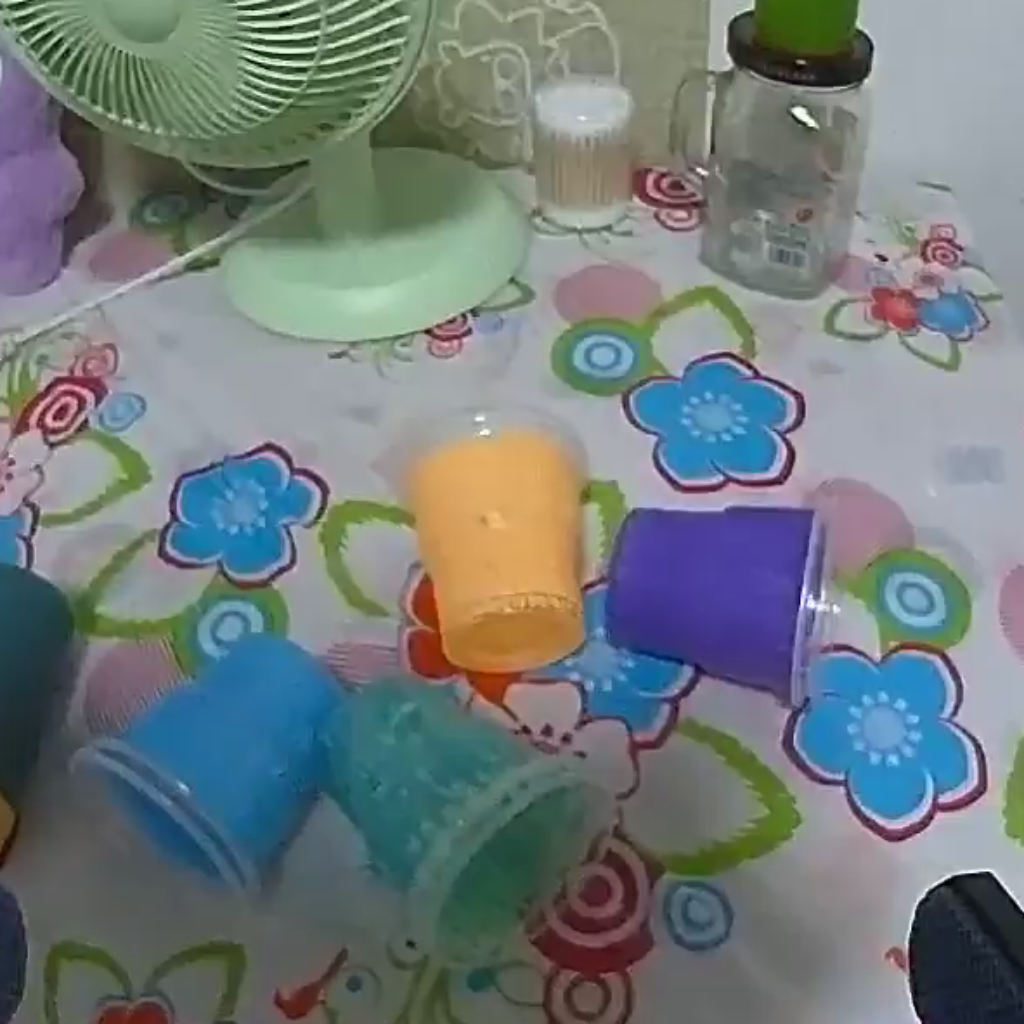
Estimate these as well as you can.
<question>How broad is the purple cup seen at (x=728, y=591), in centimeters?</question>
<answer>7.9 centimeters.</answer>
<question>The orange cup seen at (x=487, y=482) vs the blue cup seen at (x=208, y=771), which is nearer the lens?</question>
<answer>The blue cup.</answer>
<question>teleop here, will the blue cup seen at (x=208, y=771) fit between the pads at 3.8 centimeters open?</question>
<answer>No.</answer>
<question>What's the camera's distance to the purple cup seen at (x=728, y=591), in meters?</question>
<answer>0.363 meters.</answer>
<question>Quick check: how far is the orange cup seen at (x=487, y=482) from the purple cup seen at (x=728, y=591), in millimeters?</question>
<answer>97 millimeters.</answer>
